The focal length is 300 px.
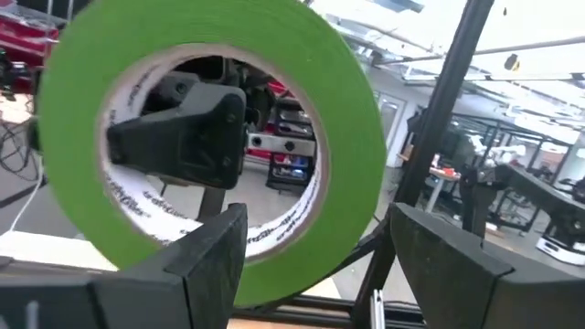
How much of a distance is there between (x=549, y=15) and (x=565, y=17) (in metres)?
0.18

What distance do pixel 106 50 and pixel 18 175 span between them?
11.175ft

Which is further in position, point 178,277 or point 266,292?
point 266,292

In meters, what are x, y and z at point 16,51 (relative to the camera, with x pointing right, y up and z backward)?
(-3.472, 1.444, -3.665)

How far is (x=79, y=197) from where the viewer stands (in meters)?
0.11

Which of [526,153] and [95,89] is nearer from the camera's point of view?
[95,89]

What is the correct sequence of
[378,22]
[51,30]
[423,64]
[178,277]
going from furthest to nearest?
[423,64], [378,22], [51,30], [178,277]

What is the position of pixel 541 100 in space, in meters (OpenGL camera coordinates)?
(3.892, 1.061, -4.617)

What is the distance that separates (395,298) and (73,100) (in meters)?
0.85

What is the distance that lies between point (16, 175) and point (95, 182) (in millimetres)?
3398

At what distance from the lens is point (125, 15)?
0.287 ft

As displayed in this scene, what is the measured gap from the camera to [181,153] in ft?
0.46

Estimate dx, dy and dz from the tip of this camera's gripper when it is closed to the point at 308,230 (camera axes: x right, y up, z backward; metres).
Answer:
(-0.005, -0.005, -0.002)

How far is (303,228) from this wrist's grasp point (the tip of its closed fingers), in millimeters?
8

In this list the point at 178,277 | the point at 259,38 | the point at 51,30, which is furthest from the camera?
the point at 51,30

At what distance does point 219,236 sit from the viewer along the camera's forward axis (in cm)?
7.7

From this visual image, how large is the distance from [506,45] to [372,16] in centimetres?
200.3

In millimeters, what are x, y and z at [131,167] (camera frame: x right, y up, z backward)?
(-68, 0, -121)

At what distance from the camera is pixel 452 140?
17.166 feet

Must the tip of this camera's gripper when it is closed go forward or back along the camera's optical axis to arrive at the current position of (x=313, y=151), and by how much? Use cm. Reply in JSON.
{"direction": "forward", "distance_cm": 7.6}

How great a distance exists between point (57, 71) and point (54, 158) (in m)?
0.03

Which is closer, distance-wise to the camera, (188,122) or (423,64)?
(188,122)

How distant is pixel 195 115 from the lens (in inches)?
5.65

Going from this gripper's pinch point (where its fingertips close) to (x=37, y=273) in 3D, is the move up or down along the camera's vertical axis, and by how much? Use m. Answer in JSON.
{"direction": "down", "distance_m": 0.174}

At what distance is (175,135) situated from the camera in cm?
13.3

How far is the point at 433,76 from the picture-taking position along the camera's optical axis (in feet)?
16.66

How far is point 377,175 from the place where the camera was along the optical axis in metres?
0.10
